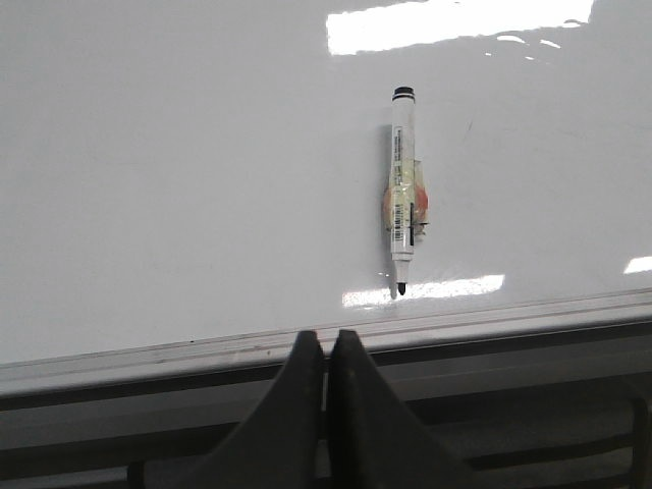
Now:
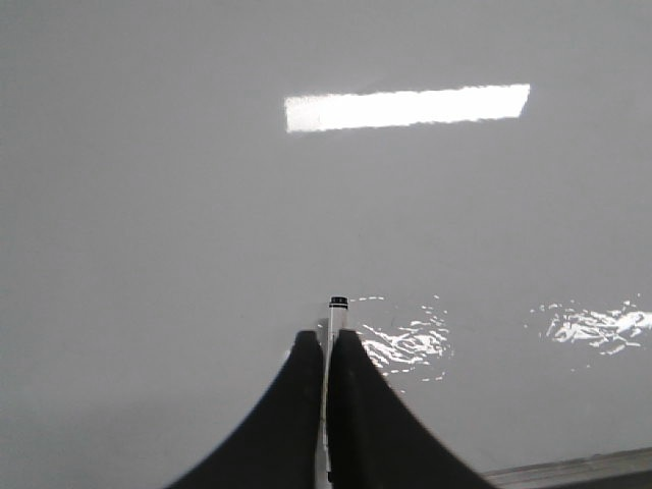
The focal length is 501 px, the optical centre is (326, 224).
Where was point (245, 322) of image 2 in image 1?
[293, 131]
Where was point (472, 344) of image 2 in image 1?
[572, 151]
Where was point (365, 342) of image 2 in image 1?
[438, 152]
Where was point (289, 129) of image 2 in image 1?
out of view
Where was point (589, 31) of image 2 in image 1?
out of view
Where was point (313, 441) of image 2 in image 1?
on the gripper
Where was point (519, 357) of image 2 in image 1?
[633, 164]
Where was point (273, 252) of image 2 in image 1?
[323, 52]
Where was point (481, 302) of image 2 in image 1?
[583, 102]
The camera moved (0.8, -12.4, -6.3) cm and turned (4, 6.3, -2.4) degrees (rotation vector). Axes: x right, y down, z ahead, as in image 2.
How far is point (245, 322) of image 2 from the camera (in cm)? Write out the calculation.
Same point in image 1: (293, 131)
Lens distortion: small
With the camera's turn undone = (293, 131) rotated by (-4, -6.3, 2.4) degrees = (241, 163)
Parallax in y = 163 - 322 = -159 px
Pixels from centre = 163 - 224 = -61 px
Depth = (focal length × move down - pixels from centre × move ahead) / parallax = (501 × (-12.4) - (-61) × (-6.3)) / (-159) = (-6212.4 - 384.3) / (-159) = -6596.7 / (-159) = 41.5 cm
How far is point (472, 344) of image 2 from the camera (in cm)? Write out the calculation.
Same point in image 1: (572, 151)
Lens distortion: small
With the camera's turn undone = (572, 151) rotated by (-4, -6.3, 2.4) degrees = (507, 198)
Parallax in y = 198 - 344 = -146 px
Pixels from centre = 198 - 224 = -26 px
Depth = (focal length × move down - pixels from centre × move ahead) / parallax = (501 × (-12.4) - (-26) × (-6.3)) / (-146) = (-6212.4 - 163.8) / (-146) = -6376.2 / (-146) = 43.7 cm
